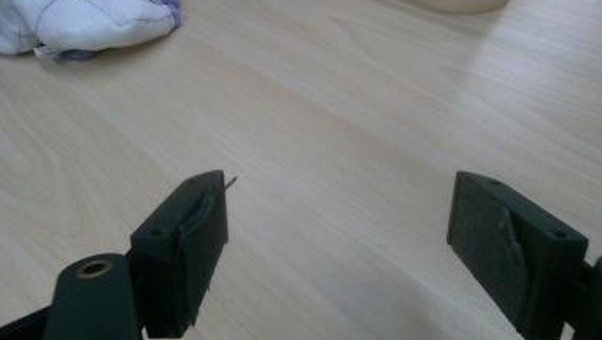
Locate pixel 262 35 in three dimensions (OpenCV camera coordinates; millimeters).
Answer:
(-25, -90, 230)

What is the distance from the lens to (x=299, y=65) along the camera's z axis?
0.209 metres

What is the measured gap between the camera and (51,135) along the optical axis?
0.197 m

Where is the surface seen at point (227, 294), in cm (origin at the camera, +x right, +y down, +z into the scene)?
(-2.9, 4.9, 13.6)

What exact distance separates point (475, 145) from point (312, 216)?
86 millimetres

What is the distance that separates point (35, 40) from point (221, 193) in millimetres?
239

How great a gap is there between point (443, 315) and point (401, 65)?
13.7 centimetres

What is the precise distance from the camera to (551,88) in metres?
0.179

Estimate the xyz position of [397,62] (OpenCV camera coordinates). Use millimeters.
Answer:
(57, -63, 202)

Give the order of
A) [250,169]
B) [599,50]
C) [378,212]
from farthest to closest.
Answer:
[599,50] → [250,169] → [378,212]

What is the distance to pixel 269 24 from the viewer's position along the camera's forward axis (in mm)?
237

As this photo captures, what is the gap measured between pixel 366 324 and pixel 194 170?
0.106m

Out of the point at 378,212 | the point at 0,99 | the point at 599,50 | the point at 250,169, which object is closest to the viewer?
the point at 378,212

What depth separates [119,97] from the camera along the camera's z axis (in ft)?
0.687

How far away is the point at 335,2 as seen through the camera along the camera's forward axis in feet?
0.803

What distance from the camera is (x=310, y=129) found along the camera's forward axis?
0.589 feet

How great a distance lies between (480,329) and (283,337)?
0.070m

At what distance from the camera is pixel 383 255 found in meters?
0.139

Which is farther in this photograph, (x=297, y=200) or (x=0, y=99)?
(x=0, y=99)

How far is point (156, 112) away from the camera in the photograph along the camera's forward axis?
19.9 centimetres

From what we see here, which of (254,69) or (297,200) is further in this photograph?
(254,69)

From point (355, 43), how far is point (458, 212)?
0.152 m

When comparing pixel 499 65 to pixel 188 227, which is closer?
pixel 188 227
